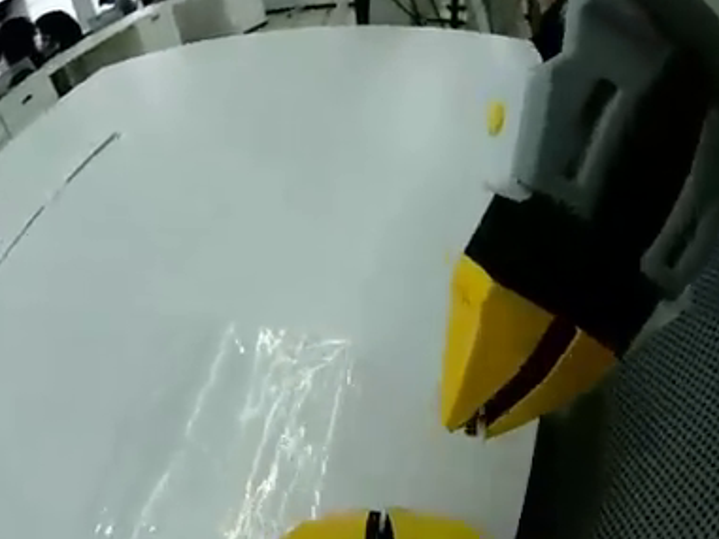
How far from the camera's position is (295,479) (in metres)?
0.179

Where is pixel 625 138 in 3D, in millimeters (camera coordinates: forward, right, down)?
(80, 65, -35)

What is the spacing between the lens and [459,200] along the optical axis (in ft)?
0.996

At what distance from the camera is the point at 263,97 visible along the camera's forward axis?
48.8 cm

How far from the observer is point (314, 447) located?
18.9 cm

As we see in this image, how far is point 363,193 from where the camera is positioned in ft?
1.051

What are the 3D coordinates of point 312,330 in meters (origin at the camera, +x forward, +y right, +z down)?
(0.237, -0.028, 0.036)

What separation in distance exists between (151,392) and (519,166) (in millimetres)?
237

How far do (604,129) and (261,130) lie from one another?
1.300 feet

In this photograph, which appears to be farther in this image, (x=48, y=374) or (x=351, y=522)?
(x=48, y=374)

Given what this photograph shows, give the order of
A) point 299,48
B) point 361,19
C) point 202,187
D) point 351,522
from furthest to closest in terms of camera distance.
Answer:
point 361,19 → point 299,48 → point 202,187 → point 351,522

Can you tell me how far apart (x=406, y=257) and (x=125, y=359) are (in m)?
0.207

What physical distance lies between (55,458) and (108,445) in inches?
2.09

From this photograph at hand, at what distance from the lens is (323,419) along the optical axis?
0.654 feet

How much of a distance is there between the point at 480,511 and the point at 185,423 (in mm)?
168

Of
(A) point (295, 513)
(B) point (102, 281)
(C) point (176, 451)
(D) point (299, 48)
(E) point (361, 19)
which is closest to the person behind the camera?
(A) point (295, 513)

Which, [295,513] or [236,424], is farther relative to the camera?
[236,424]

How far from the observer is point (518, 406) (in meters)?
0.107

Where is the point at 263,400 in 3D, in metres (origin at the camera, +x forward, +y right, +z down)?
(0.210, -0.054, 0.072)

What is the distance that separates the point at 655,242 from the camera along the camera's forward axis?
0.292 feet

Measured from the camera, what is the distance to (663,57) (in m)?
0.069

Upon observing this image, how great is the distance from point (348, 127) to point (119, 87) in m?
0.667

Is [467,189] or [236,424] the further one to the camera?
[467,189]
